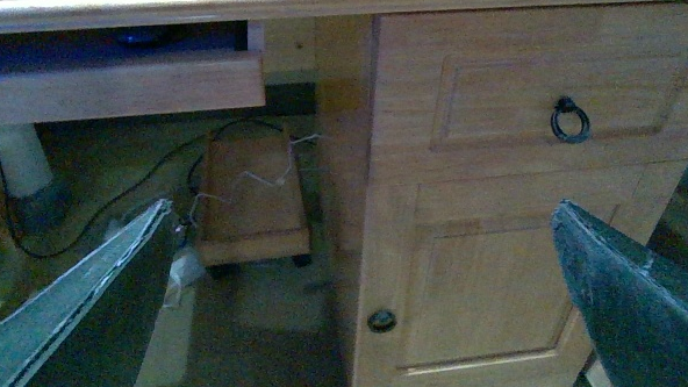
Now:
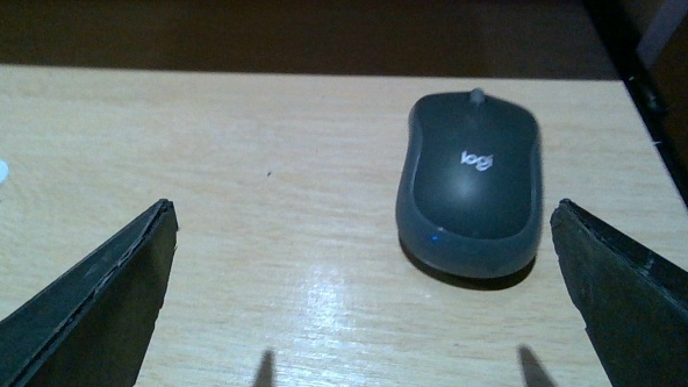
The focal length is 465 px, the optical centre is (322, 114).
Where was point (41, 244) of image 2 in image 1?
out of view
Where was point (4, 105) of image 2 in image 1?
out of view
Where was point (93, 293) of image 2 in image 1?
on the gripper
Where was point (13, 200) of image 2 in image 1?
out of view
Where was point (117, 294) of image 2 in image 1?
on the gripper
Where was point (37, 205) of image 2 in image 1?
out of view
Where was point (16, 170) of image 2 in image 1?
out of view
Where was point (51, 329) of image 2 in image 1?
on the gripper
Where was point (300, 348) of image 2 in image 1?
out of view
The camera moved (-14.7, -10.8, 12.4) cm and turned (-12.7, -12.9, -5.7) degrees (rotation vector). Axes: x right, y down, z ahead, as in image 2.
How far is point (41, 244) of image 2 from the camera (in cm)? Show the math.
In image 1: out of view, so can't triangulate
Estimated depth: about 20.4 cm
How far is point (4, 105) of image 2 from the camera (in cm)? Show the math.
In image 1: out of view, so can't triangulate
Estimated depth: about 26.8 cm
